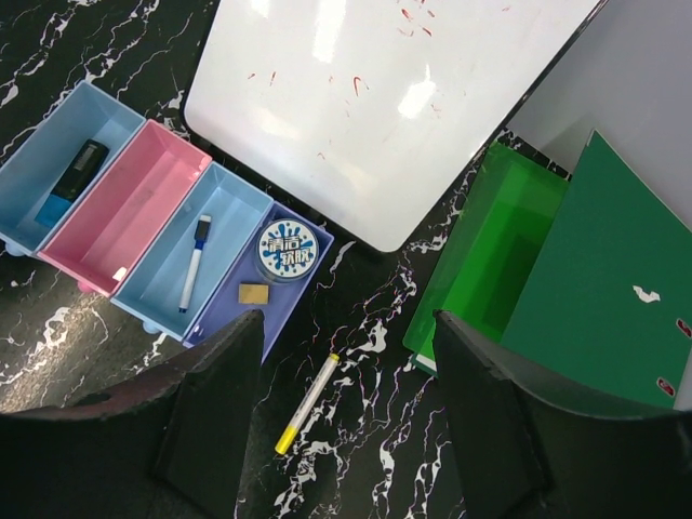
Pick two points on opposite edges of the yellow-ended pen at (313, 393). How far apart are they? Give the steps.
Physical size ≈ 12.2 cm
Edges: (279, 452), (336, 355)
Apparent size = √((336 − 279)² + (452 − 355)²) = 113 px
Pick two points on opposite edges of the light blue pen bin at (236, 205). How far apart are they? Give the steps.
Physical size ≈ 17.2 cm
Edges: (144, 323), (245, 182)
Apparent size = √((245 − 144)² + (323 − 182)²) = 173 px
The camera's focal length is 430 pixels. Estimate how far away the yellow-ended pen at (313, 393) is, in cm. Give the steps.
Depth = focal length × physical size ÷ apparent size = 430 × 12.2 ÷ 113 = 46.4 cm
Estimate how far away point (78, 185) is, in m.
0.445
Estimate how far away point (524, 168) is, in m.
0.592
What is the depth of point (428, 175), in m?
0.444
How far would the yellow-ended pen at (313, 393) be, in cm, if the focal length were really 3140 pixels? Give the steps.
Depth = focal length × physical size ÷ apparent size = 3140 × 12.2 ÷ 113 = 339.0 cm
